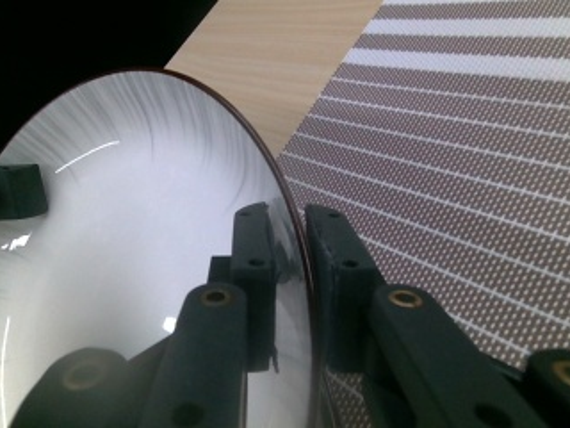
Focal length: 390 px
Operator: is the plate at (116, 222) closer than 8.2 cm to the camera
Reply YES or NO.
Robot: NO
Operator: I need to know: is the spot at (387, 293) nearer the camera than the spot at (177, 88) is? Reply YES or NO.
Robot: YES
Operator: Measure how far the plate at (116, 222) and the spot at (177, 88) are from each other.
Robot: ~7.1 cm
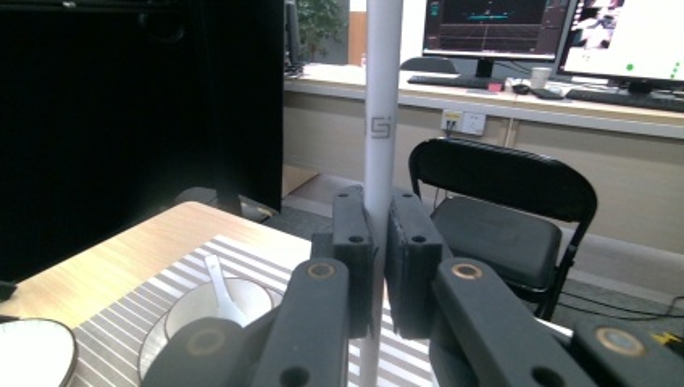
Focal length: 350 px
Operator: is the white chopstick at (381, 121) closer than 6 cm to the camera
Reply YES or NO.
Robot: NO
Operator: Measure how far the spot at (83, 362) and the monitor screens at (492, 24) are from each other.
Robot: ~173.1 cm
